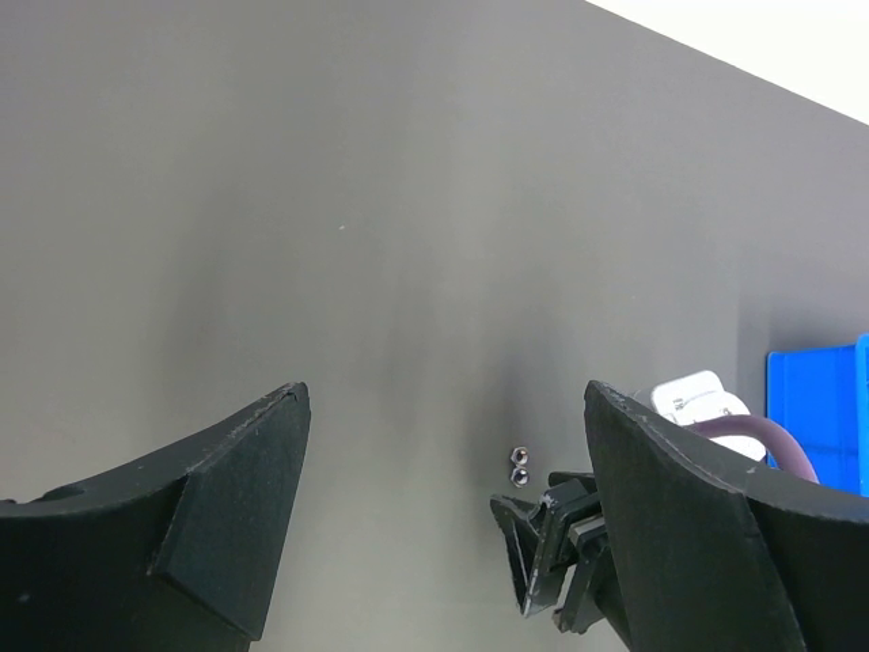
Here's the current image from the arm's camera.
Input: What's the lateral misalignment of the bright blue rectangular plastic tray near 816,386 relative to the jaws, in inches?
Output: 12.2 inches right
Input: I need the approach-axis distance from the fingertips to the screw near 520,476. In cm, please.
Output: 8.6 centimeters
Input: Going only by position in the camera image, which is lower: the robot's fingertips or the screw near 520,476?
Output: The screw near 520,476
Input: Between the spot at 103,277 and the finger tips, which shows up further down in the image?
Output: The finger tips
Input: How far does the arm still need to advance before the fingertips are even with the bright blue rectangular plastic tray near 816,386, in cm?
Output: 16.5 centimeters
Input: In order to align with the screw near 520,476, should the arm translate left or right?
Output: Right
